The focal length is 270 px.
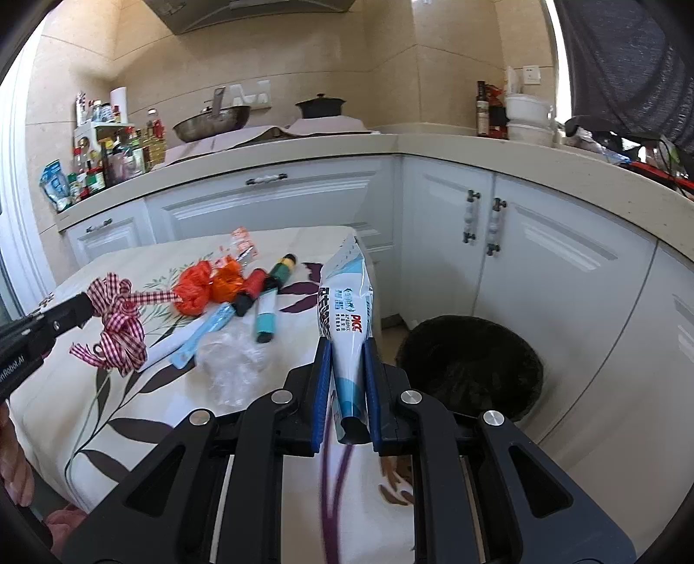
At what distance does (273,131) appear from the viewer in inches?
26.95

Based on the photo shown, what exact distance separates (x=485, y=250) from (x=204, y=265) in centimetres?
52.4

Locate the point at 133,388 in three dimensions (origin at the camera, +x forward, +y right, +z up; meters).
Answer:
(0.177, -0.204, -0.103)

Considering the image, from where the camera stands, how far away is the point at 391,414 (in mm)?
74

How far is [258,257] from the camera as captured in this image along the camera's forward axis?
16.07 inches

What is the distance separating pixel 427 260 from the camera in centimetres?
77.4

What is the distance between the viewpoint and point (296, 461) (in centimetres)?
13.8

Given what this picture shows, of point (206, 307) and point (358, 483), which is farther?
point (206, 307)

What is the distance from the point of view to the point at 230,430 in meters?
0.066

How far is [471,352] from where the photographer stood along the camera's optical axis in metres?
0.520

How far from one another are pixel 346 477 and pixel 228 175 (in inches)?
29.57

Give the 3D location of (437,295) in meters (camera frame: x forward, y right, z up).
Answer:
(0.757, 0.262, -0.045)

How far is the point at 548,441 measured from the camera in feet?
1.175

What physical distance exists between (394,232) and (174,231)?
0.724m

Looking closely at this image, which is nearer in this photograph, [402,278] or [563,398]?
[563,398]

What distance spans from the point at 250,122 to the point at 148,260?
926mm

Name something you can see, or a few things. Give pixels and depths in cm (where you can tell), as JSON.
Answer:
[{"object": "ribbon", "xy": [117, 330]}, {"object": "crumpled clear plastic film", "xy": [233, 360]}, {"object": "orange plastic bag", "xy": [196, 289], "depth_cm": 27.2}, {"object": "black bin", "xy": [473, 369], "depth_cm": 51.6}, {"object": "teal tube", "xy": [267, 317], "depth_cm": 25.4}]

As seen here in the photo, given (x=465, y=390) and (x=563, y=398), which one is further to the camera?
(x=465, y=390)
